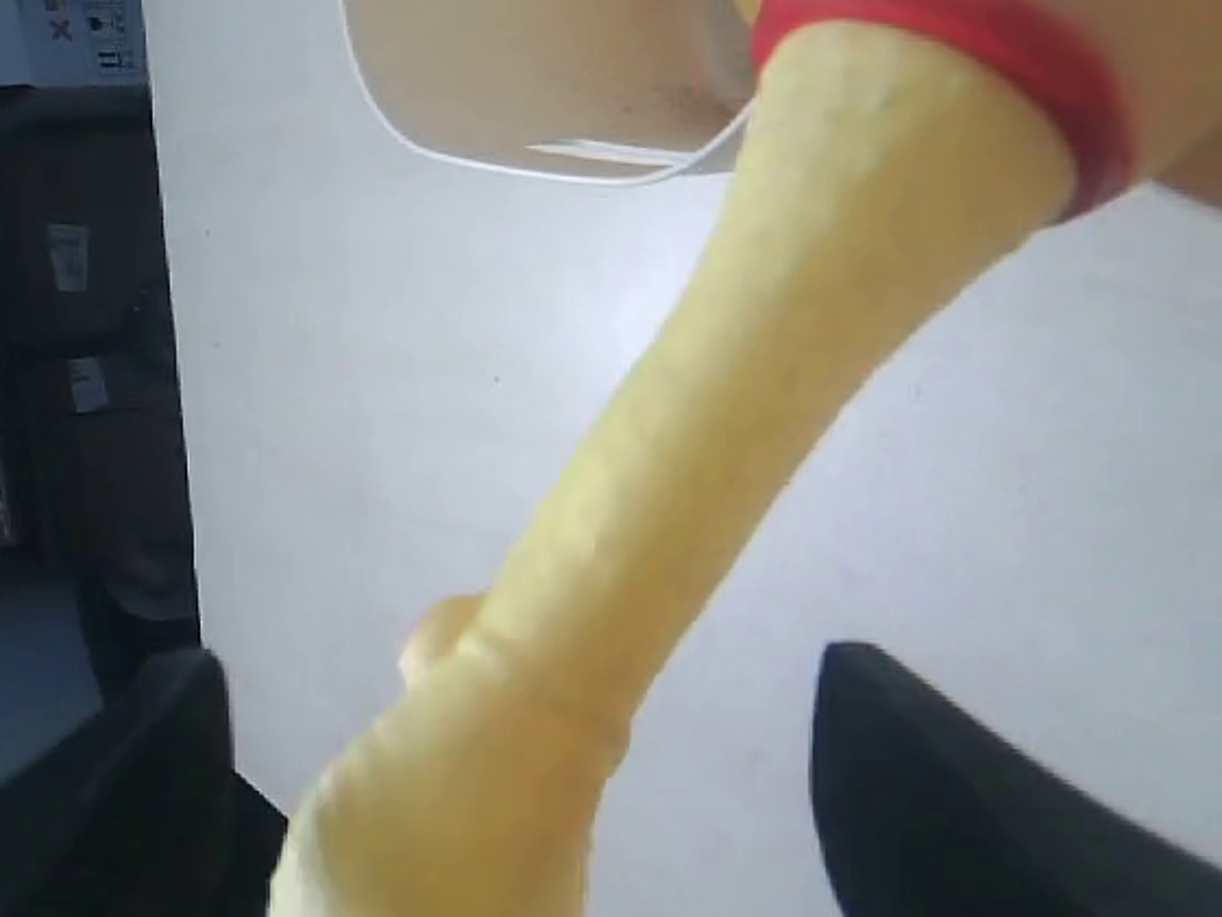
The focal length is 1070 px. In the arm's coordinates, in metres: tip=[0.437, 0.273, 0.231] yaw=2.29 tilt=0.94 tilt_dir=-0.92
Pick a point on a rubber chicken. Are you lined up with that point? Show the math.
Rubber chicken: pixel (952, 105)
Going straight down, the gripper lands: right of the image
Gap right in the image ≈ 0.003 m
Gap up in the image ≈ 0.067 m
Image right, in the arm's axes = (cos(yaw), sin(yaw)) = (cos(2.29), sin(2.29)) = (-0.659, 0.752)
Image up, in the arm's axes = (-sin(yaw), cos(yaw)) = (-0.752, -0.659)
Move = gap right · image right + gap up · image up = 0.003 · (-0.659, 0.752) + 0.067 · (-0.752, -0.659) = (-0.052, -0.042) m
Goal = tip + move = (0.437, 0.273) + (-0.052, -0.042) = (0.385, 0.231) m
Distance to move = √((-0.052)² + (-0.042)²) = 0.067 m
Lined up (within 0.02 m)? 0.067 ≥ 0.02, so no
